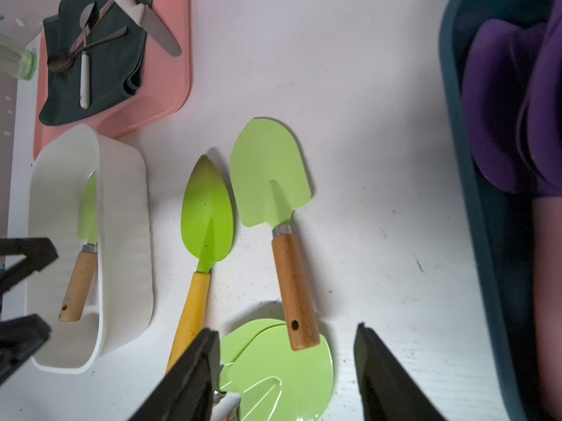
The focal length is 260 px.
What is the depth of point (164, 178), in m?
0.315
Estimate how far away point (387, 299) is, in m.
0.193
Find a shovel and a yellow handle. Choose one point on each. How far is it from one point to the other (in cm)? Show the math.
Shovel: pixel (268, 172), depth ~ 24.7 cm
Yellow handle: pixel (194, 310), depth ~ 25.2 cm
Gap across the image ~ 14.4 cm
Depth gap = 25.2 - 24.7 = 0.5 cm
Distance = sqrt(gap across the image**2 + depth gap**2) = sqrt(14.4**2 + 0.5**2) = 14.4 cm
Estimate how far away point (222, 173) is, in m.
0.276
